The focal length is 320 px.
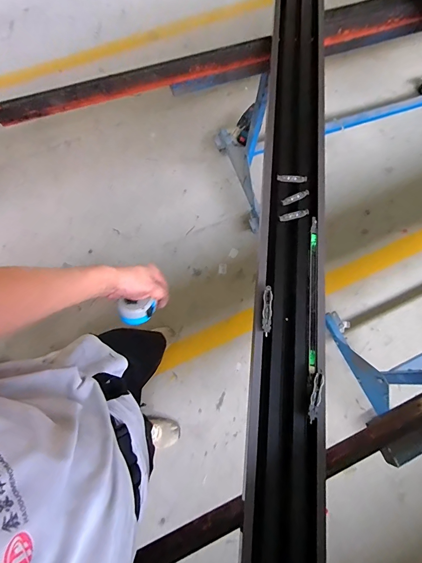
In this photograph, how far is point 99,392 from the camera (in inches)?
17.88

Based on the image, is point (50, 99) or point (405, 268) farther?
point (405, 268)

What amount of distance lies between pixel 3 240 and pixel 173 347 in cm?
104.0

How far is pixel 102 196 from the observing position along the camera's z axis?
172.9 centimetres

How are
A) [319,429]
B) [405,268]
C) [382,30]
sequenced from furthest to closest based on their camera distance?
[405,268], [382,30], [319,429]

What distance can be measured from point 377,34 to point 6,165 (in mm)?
1885

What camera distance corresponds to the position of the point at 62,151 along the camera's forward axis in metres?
1.830

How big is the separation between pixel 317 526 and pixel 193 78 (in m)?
1.075

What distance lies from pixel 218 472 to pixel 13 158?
76.58 inches

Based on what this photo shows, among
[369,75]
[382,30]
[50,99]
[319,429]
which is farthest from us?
[369,75]

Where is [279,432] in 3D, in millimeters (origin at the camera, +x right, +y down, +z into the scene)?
(124, 275, 588)

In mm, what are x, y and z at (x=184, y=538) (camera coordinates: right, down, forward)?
(-48, 462, 582)

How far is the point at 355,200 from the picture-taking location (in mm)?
1783

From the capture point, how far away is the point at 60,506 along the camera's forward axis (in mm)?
281

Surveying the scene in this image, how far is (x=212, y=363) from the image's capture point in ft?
4.785

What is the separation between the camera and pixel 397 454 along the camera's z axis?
0.668 metres

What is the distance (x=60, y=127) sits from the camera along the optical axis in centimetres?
182.9

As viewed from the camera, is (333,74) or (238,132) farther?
(333,74)

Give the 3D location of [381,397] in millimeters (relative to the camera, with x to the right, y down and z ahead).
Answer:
(644, 437, 1220)

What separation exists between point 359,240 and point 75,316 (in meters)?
1.486

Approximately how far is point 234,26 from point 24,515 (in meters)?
2.465

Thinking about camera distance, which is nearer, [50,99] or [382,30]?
[50,99]

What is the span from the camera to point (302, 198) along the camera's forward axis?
72.4 cm
